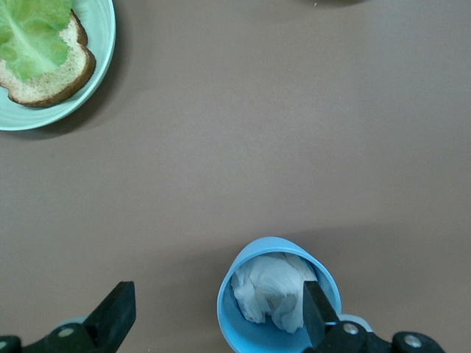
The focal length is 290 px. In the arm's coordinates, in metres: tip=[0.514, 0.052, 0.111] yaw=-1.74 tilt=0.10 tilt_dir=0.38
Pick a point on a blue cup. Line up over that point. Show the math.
Blue cup: pixel (246, 336)
Where the gripper would land: (227, 263)
Error right in the picture ≈ 0.013 m
Error up in the picture ≈ -0.055 m
Picture right, in the arm's axes = (cos(yaw), sin(yaw)) = (cos(-1.74), sin(-1.74)) = (-0.168, -0.986)
Picture up, in the arm's axes = (-sin(yaw), cos(yaw)) = (0.986, -0.168)
Move = error right × picture right + error up × picture up = 0.013 × (-0.168, -0.986) + (-0.055) × (0.986, -0.168) = (-0.056, -0.004) m
Target = tip + move = (0.514, 0.052) + (-0.056, -0.004) = (0.458, 0.048) m
Length of the move = √((-0.056)² + (-0.004)²) = 0.056 m
Lined up to begin with (within 0.02 m)? 0.056 ≥ 0.02, so no
